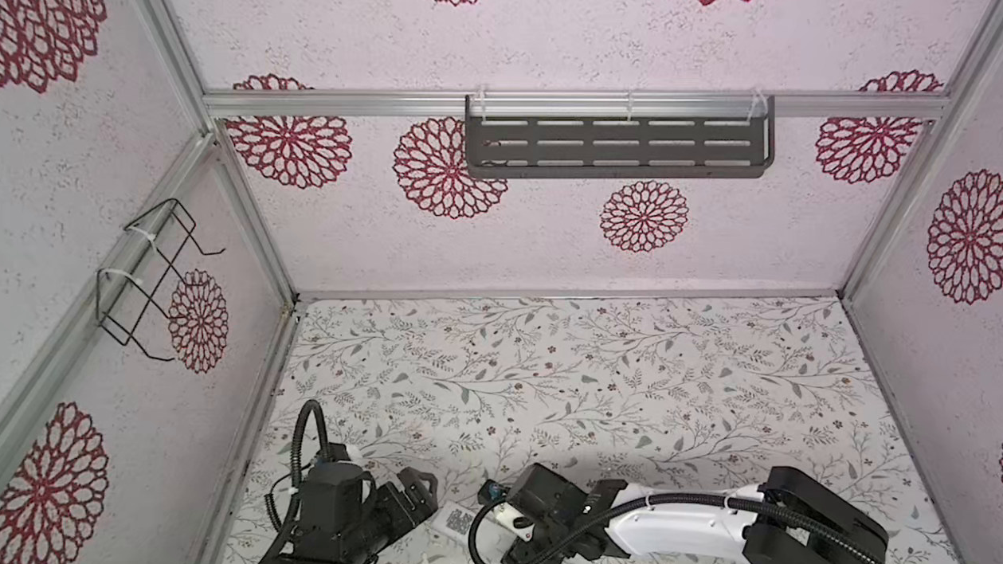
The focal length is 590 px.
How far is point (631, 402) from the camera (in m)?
1.07
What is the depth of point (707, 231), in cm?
116.8
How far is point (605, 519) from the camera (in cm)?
63.5
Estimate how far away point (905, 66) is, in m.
0.93
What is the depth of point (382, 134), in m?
1.01
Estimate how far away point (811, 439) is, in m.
1.01
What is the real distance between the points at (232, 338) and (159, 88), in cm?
41.4
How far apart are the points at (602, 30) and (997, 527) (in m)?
0.95
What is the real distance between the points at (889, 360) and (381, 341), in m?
1.00
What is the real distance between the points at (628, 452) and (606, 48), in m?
0.64
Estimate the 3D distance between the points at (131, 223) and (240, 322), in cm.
32.9
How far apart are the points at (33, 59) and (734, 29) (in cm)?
88.9
